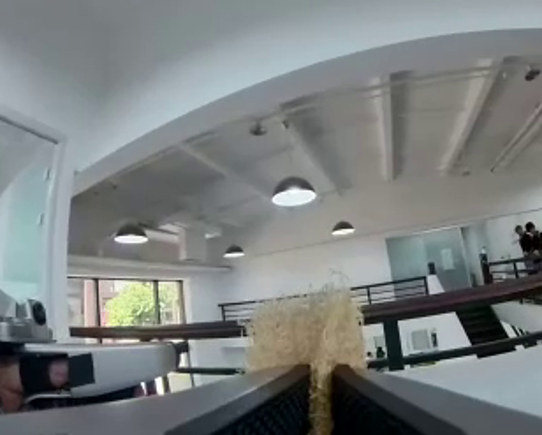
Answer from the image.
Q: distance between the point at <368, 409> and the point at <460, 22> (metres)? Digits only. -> 1.63
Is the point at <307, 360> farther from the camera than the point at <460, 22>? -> nope
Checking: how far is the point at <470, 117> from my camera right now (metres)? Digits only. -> 3.45
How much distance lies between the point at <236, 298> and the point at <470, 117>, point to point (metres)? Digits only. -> 6.63
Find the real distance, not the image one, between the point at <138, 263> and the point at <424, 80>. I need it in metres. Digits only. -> 5.99
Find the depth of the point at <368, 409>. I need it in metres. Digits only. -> 0.07
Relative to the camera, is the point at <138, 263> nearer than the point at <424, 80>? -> nope
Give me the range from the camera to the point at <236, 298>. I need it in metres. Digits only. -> 6.90
